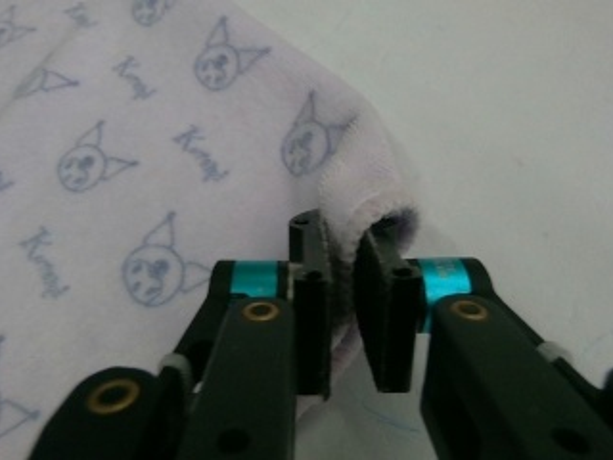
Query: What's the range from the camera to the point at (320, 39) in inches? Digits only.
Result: 6.3
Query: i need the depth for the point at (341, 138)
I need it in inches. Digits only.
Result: 4.5
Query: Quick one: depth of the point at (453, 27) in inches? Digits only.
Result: 6.0
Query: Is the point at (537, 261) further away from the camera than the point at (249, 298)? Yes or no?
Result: Yes
